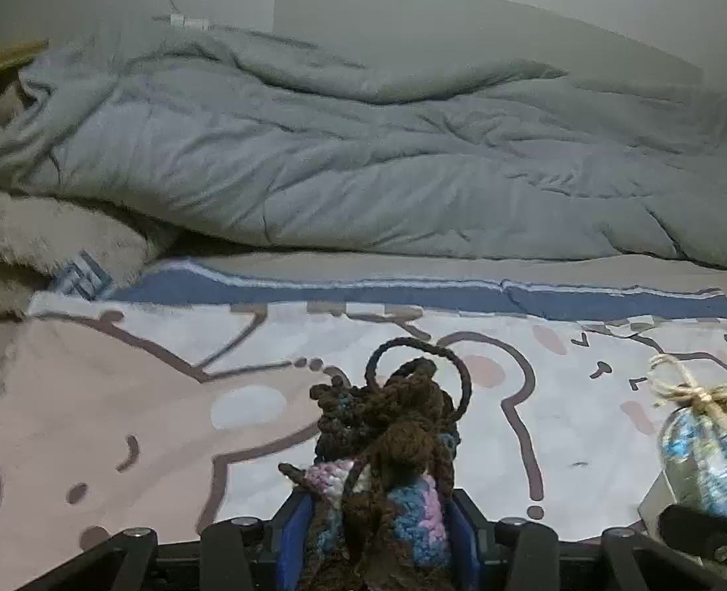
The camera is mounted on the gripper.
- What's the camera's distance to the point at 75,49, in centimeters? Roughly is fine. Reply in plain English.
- The camera sees the point at 75,49 at a depth of 68 centimeters.
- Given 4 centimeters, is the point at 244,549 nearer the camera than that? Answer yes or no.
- no
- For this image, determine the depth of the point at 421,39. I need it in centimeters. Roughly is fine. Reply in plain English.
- The distance from the camera to the point at 421,39 is 103 centimeters.
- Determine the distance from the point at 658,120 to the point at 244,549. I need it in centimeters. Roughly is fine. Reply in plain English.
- Measured in 3D, the distance from the point at 658,120 to the point at 244,549 is 117 centimeters.
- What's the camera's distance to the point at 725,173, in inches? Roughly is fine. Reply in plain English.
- The z-distance from the camera to the point at 725,173 is 34 inches.
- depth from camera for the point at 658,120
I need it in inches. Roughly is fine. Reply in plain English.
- In camera coordinates, the point at 658,120 has a depth of 36 inches.
